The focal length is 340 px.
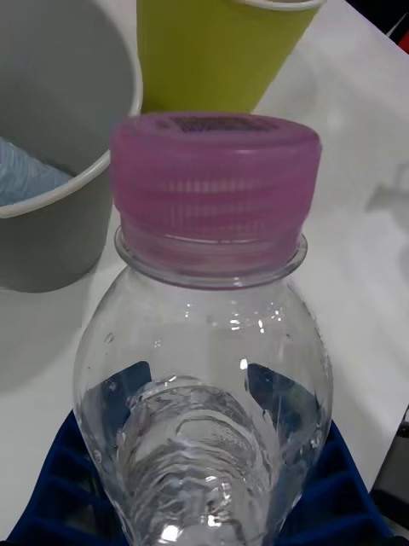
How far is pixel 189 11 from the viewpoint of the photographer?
0.287 meters

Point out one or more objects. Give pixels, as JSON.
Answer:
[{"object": "pink cap", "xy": [213, 174]}]

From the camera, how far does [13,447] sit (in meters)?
0.322

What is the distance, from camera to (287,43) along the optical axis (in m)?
0.334

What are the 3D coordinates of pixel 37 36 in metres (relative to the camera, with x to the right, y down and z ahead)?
(-0.122, -0.175, 0.243)

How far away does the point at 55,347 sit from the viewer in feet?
1.183

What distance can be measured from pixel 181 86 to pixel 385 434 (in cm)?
48.7

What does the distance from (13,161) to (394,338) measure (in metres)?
0.507

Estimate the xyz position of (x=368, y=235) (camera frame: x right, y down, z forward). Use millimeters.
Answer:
(256, -62, 517)

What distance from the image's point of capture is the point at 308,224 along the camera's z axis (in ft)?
1.623

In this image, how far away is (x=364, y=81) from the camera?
2.084 ft

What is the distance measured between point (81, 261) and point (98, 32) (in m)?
0.185

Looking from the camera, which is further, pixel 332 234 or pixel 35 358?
pixel 332 234

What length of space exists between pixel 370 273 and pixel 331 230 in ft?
0.277

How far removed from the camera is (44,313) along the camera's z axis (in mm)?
368

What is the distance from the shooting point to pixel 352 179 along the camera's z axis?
0.546 metres

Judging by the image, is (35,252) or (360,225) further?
(360,225)

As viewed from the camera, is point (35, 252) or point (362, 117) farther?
point (362, 117)
